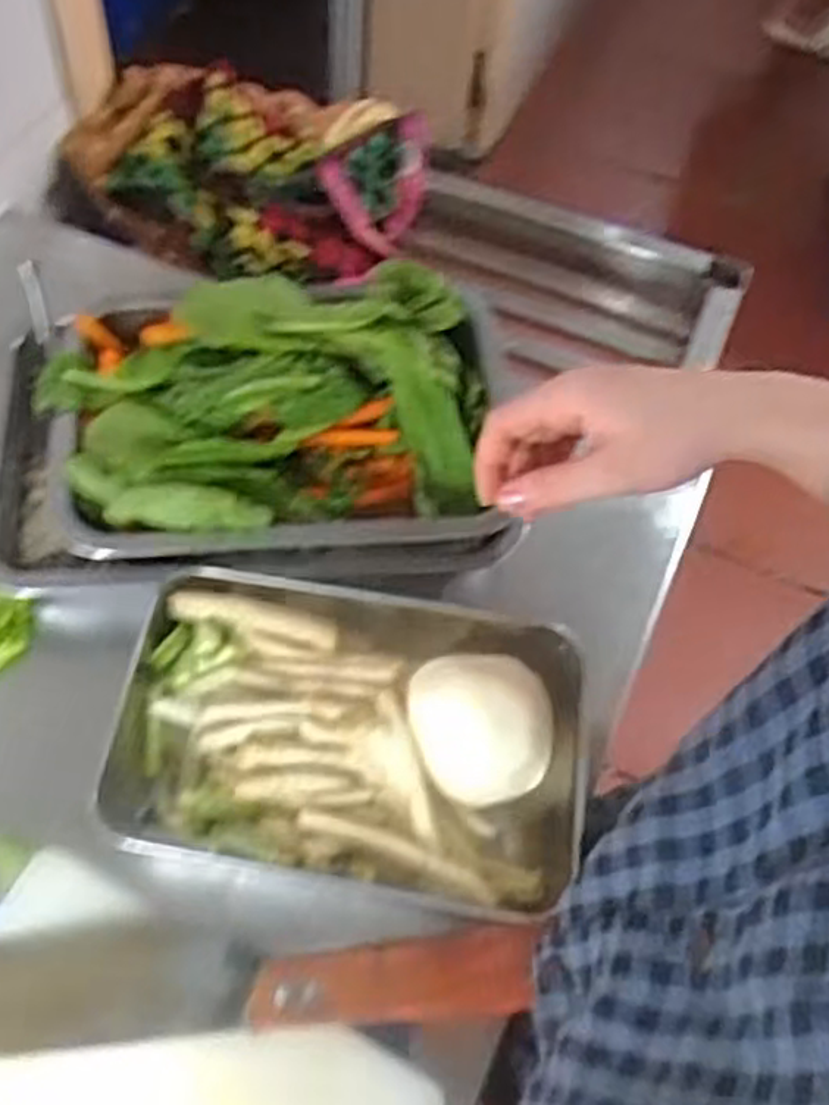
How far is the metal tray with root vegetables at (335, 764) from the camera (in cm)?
48.4
